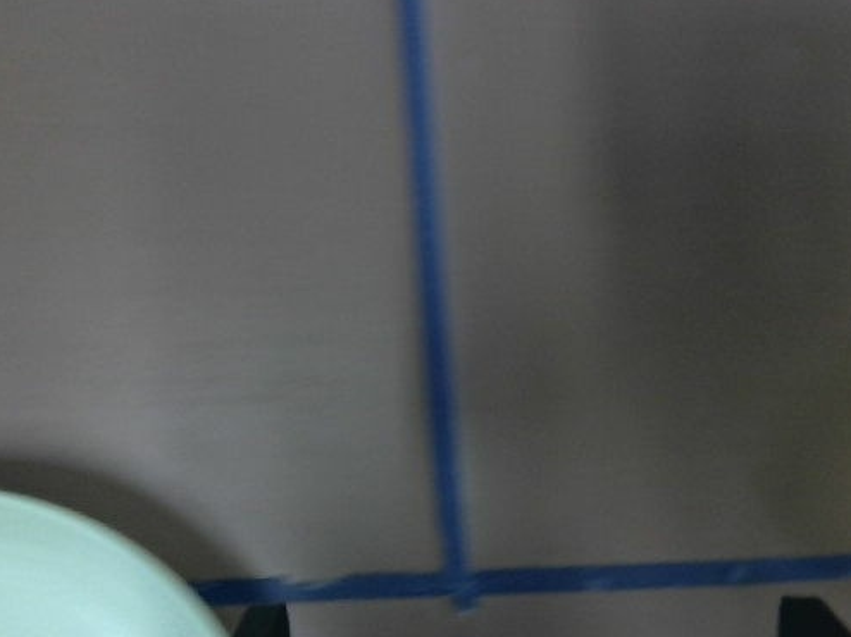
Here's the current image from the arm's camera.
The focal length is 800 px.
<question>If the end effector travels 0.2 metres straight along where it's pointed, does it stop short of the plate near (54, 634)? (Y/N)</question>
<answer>N</answer>
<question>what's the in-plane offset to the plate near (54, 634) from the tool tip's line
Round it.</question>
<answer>0.16 metres left and 0.06 metres down</answer>
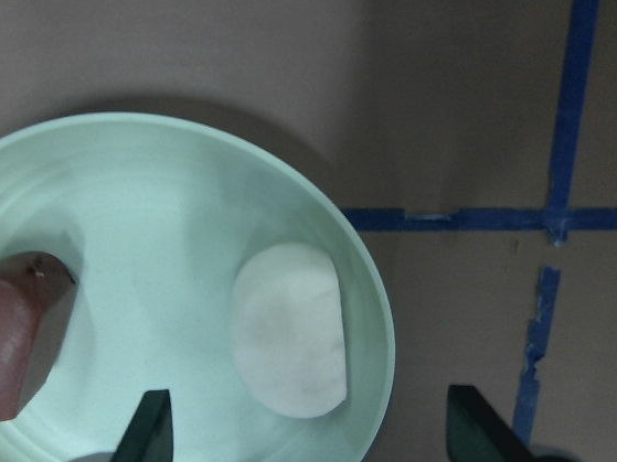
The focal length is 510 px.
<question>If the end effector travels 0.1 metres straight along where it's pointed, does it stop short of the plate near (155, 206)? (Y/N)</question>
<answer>N</answer>
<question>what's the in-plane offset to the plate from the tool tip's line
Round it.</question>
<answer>0.06 metres left and 0.06 metres up</answer>
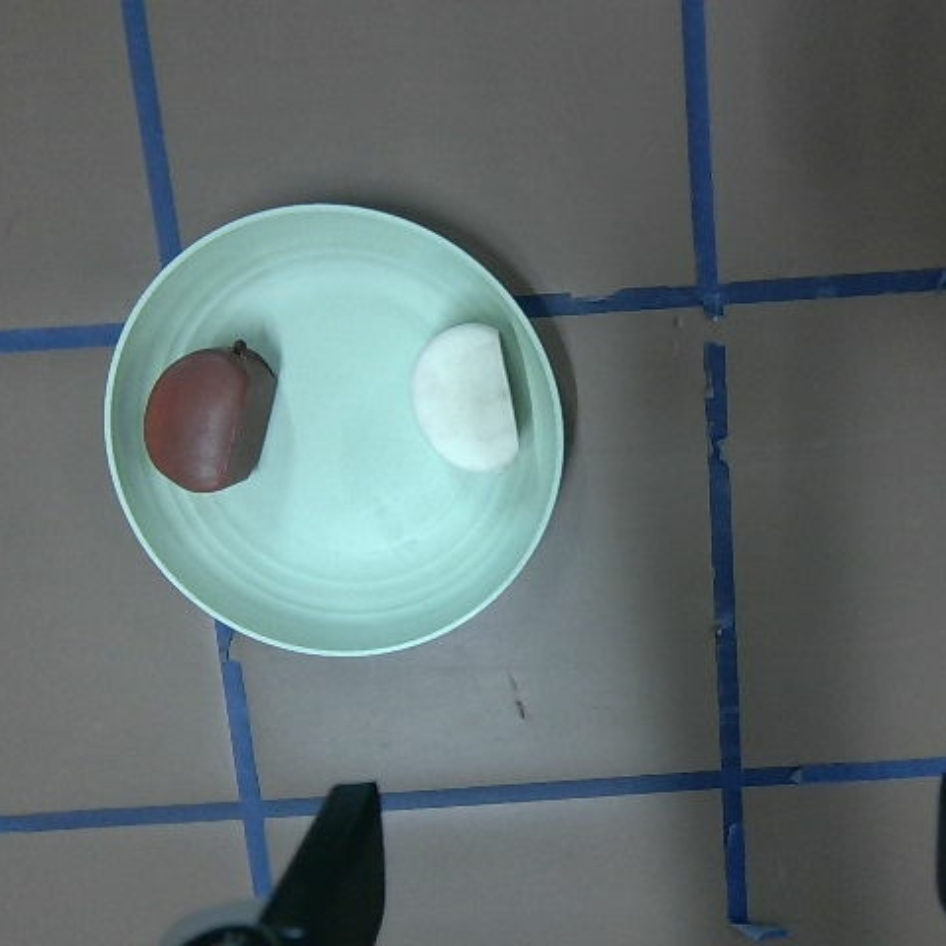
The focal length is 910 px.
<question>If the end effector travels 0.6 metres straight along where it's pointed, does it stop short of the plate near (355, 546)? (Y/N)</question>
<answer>N</answer>
